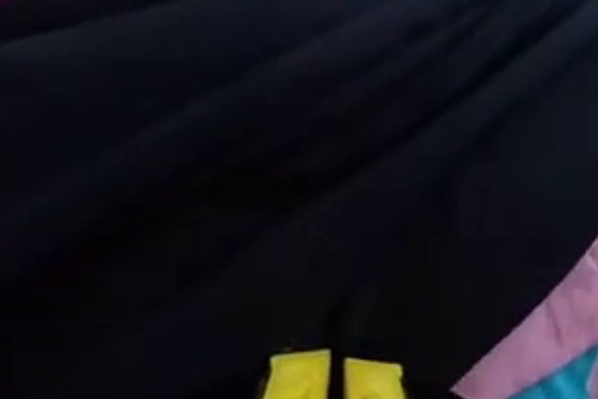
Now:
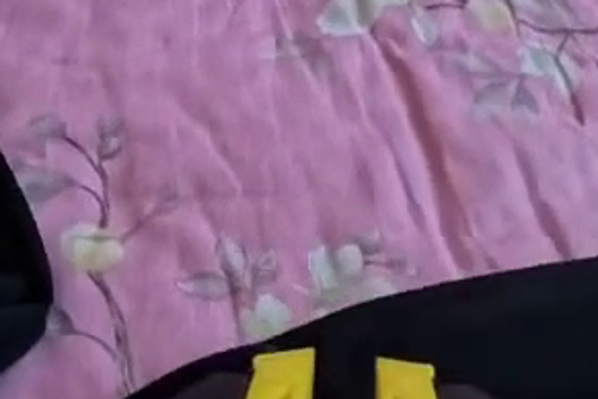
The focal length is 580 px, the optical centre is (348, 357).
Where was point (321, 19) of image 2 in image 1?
out of view
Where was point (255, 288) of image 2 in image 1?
out of view
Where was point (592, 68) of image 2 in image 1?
out of view
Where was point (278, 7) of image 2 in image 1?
out of view
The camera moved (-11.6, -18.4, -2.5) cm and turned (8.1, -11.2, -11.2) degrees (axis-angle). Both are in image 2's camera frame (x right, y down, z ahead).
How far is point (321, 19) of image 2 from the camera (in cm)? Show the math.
In image 1: out of view, so can't triangulate
Estimated depth ≈ 32.6 cm
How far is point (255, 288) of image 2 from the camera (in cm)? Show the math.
In image 1: out of view, so can't triangulate
Estimated depth ≈ 25.8 cm
